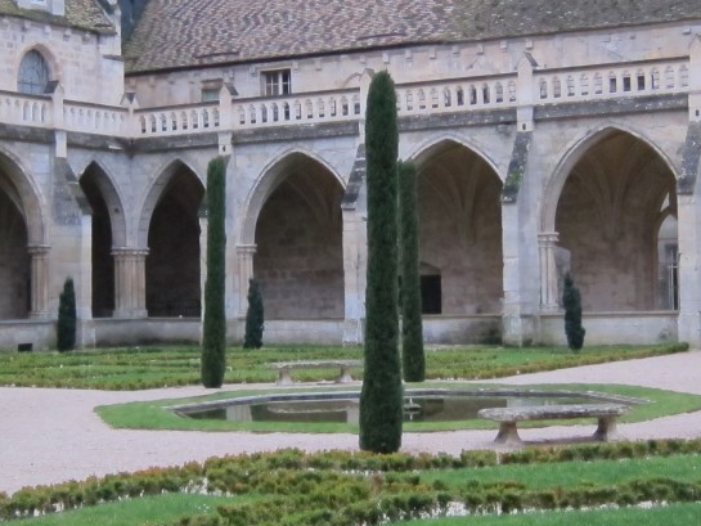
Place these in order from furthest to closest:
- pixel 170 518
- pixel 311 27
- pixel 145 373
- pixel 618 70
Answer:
pixel 311 27, pixel 618 70, pixel 145 373, pixel 170 518

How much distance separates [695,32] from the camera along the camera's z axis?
1498 inches

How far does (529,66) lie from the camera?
124 ft

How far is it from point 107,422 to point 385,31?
23326 millimetres

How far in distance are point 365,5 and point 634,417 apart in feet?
80.8

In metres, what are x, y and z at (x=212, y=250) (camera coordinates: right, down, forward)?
(-2.31, -0.22, 28.86)

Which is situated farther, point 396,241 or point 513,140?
point 513,140

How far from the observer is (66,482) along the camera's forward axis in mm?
14471

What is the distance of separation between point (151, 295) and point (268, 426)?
29697mm

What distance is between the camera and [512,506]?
12.9m

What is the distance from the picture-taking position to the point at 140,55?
151 feet

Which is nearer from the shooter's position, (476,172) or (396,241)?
(396,241)

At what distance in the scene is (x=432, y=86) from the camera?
38.9 meters

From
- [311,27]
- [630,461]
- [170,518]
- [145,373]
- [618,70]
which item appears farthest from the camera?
[311,27]

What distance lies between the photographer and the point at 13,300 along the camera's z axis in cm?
4387

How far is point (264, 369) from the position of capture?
30.1 m

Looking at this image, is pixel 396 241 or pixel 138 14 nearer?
pixel 396 241

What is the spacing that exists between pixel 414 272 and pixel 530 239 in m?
10.2

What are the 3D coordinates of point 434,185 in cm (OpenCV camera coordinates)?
(213, -197, 4359)

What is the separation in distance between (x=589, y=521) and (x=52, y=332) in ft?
95.7

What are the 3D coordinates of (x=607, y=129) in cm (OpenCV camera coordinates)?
(555, -289, 3688)

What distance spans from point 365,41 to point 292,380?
16.5m

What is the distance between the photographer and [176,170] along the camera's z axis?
44726mm
